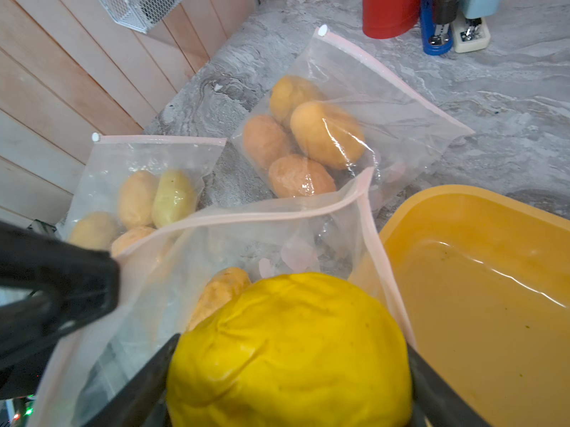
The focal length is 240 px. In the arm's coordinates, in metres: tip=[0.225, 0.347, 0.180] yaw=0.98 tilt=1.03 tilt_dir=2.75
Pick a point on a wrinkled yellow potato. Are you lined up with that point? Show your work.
Wrinkled yellow potato: pixel (291, 324)
Going straight down, the gripper lands at: (286, 346)
Gap right in the picture ≈ 0.012 m
Gap up in the picture ≈ 0.003 m
Picture right, in the arm's axes = (cos(yaw), sin(yaw)) = (cos(0.98), sin(0.98)) = (0.557, 0.830)
Picture up, in the arm's axes = (-sin(yaw), cos(yaw)) = (-0.830, 0.557)
Move = gap right × picture right + gap up × picture up = 0.012 × (0.557, 0.830) + 0.003 × (-0.830, 0.557) = (0.004, 0.012) m
Goal = tip + move = (0.225, 0.347) + (0.004, 0.012) = (0.229, 0.359) m
Length of the move = √(0.004² + 0.012²) = 0.013 m
Lined up (within 0.02 m)? 0.013 < 0.02, so yes
